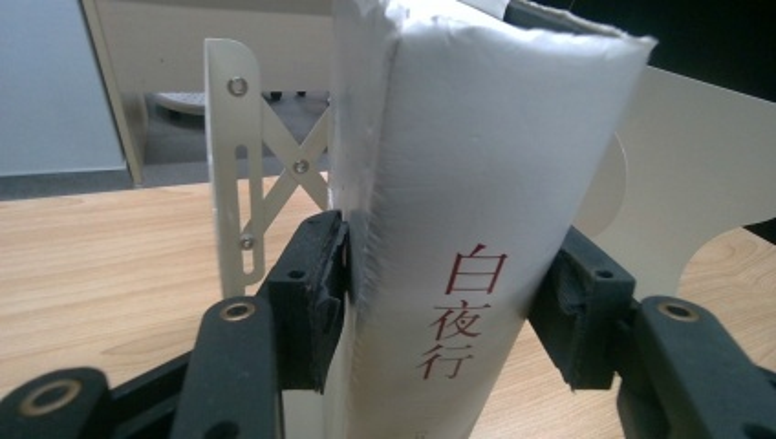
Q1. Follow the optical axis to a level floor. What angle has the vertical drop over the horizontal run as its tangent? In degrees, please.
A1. 34

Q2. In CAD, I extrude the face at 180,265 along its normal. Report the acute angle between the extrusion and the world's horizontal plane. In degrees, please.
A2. 90

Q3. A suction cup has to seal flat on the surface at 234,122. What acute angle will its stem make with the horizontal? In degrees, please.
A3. 4

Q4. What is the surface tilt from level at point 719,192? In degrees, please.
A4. 89

